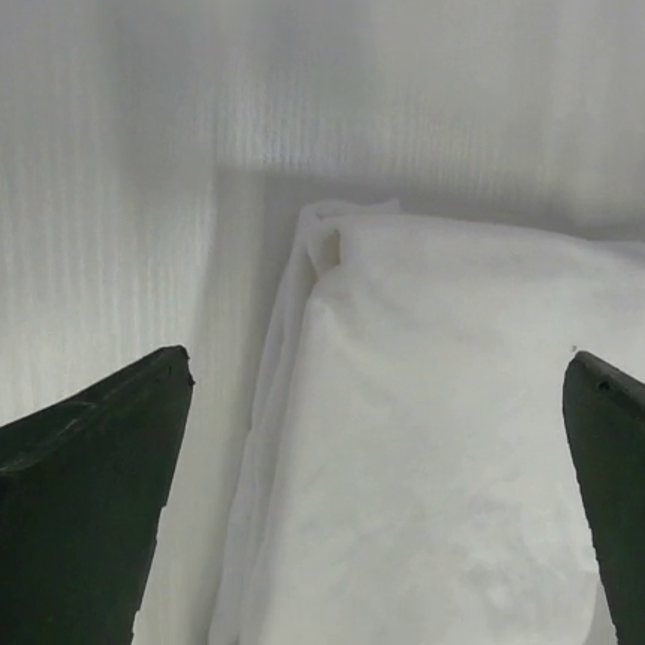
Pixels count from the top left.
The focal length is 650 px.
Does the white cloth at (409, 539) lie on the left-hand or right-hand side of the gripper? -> right
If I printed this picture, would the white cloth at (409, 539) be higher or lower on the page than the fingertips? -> lower
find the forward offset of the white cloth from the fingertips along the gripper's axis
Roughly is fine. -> 1 inch
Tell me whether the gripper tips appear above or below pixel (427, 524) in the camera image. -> above
